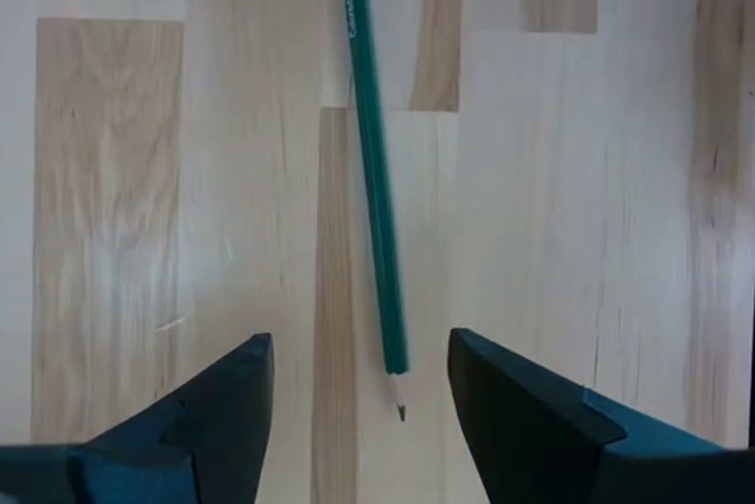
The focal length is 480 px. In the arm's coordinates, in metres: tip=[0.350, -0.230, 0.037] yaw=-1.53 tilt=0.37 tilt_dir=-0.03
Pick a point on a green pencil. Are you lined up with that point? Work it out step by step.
Green pencil: pixel (384, 263)
Going straight down, the gripper lands at: (343, 334)
Offset right in the image ≈ 0.013 m
Offset up in the image ≈ 0.021 m
Image right, in the arm's axes = (cos(yaw), sin(yaw)) = (cos(-1.53), sin(-1.53)) = (0.041, -0.999)
Image up, in the arm's axes = (-sin(yaw), cos(yaw)) = (0.999, 0.041)
Move = offset right * image right + offset up * image up = 0.013 * (0.041, -0.999) + 0.021 * (0.999, 0.041) = (0.022, -0.012) m
Goal = tip + move = (0.350, -0.230) + (0.022, -0.012) = (0.372, -0.242) m
Length of the move = sqrt(0.022^2 + (-0.012)^2) = 0.025 m
Lined up (within 0.02 m)? 0.025 >= 0.02, so no
